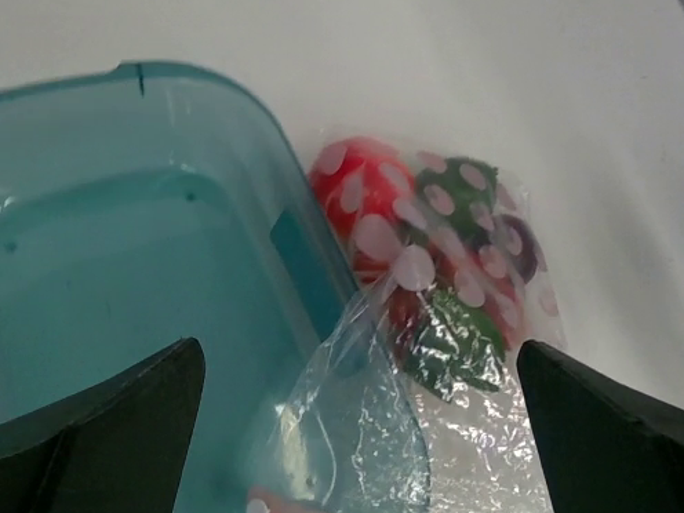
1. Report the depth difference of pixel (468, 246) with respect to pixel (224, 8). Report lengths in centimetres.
My estimate is -13.7 centimetres.
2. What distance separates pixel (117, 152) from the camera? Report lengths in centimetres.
About 38.1 centimetres from the camera.
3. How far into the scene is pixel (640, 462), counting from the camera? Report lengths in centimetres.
That's 8.1 centimetres.
